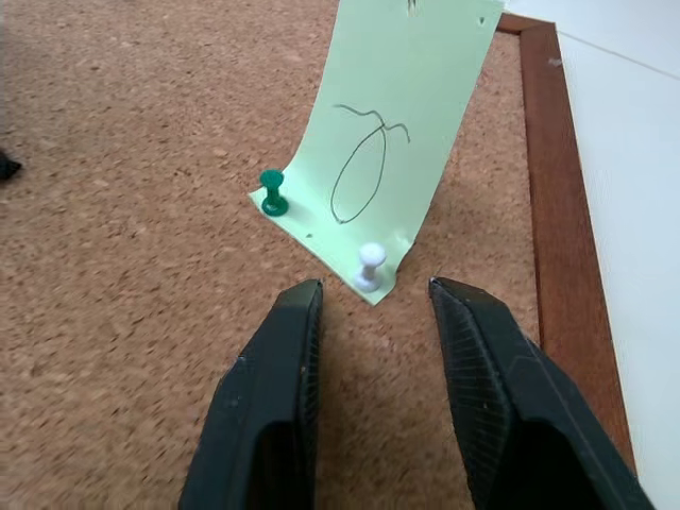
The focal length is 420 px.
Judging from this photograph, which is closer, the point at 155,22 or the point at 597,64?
the point at 155,22

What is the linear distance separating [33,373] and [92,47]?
5.28 inches

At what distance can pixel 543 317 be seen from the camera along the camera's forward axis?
10.9 cm

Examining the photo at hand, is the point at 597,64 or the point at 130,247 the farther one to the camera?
the point at 597,64

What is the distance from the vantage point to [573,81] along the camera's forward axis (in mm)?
206

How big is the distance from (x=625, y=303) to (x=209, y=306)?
12.6cm

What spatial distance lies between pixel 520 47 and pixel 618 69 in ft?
0.214

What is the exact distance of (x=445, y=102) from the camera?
0.094m

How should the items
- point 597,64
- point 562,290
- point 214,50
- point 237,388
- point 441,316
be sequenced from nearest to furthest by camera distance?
point 237,388 → point 441,316 → point 562,290 → point 214,50 → point 597,64

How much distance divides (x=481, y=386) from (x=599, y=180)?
0.448ft

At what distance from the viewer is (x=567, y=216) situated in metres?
0.131

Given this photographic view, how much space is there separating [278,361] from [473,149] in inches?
4.52

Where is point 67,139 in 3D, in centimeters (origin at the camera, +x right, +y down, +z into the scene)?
(-8.5, -3.6, 13.1)

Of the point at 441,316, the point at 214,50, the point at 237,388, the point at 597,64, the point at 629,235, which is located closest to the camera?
the point at 237,388

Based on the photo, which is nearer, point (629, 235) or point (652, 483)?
point (652, 483)

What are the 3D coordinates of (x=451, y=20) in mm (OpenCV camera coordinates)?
(25, -50, 88)

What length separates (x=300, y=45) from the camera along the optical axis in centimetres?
17.9

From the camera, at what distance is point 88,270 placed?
105 millimetres

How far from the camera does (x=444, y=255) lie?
0.119 meters

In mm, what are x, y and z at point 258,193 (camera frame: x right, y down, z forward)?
(-22, -18, 125)

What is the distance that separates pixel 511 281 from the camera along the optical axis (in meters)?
0.116

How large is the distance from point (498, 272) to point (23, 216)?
0.133 m

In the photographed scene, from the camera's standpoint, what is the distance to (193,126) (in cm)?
14.0
